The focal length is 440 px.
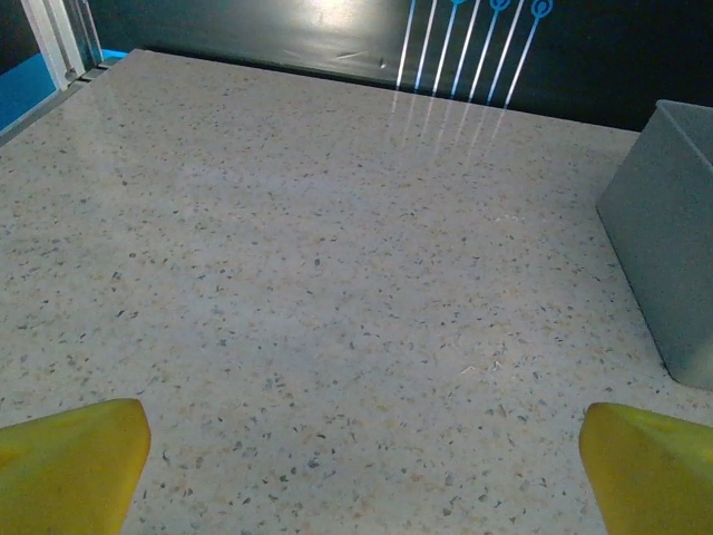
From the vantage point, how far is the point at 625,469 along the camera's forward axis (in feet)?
0.26

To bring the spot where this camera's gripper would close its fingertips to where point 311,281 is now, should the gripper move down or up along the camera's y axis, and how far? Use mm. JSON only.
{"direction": "up", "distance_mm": 26}

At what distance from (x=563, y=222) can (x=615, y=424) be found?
24.6 cm

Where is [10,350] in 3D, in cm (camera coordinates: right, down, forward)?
(-15.1, 3.6, 18.7)

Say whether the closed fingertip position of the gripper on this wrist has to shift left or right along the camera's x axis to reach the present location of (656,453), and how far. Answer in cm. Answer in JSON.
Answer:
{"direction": "right", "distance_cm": 4.8}

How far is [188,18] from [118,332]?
351 millimetres

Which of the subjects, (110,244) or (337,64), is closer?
(110,244)

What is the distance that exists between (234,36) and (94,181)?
9.08 inches

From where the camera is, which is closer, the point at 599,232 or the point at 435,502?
the point at 435,502

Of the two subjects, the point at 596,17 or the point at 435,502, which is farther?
the point at 596,17

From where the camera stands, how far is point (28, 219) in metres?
0.24

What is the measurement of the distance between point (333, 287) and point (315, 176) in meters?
0.10

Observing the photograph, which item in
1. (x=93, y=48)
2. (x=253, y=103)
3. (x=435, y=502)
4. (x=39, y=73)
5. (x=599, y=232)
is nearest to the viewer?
(x=435, y=502)

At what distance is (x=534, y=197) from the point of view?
1.042ft

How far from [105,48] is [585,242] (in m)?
0.49

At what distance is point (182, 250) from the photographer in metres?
0.24

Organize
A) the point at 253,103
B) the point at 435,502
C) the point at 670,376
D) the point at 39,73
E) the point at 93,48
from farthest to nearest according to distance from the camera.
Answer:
the point at 93,48 > the point at 39,73 > the point at 253,103 > the point at 670,376 > the point at 435,502

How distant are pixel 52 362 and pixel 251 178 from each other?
0.16m

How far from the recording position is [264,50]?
426 mm

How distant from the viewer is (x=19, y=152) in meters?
0.29

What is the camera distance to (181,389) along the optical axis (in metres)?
0.18

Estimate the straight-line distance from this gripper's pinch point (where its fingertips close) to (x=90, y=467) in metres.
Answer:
0.05

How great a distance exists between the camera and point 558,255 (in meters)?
0.27

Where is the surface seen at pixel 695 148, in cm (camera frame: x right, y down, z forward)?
(17.5, -6.1, 22.1)

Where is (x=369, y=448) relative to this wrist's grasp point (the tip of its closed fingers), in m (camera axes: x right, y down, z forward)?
(0.004, 0.039, 0.082)

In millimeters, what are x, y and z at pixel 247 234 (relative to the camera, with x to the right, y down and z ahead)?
(-64, -19, 255)

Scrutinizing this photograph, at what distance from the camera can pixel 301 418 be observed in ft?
0.59
